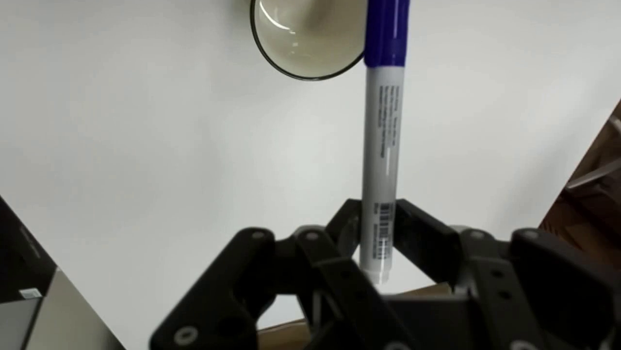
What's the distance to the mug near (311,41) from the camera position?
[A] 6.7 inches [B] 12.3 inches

B

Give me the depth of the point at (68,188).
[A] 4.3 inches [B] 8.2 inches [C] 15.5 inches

C

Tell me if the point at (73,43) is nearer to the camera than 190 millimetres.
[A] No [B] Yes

A

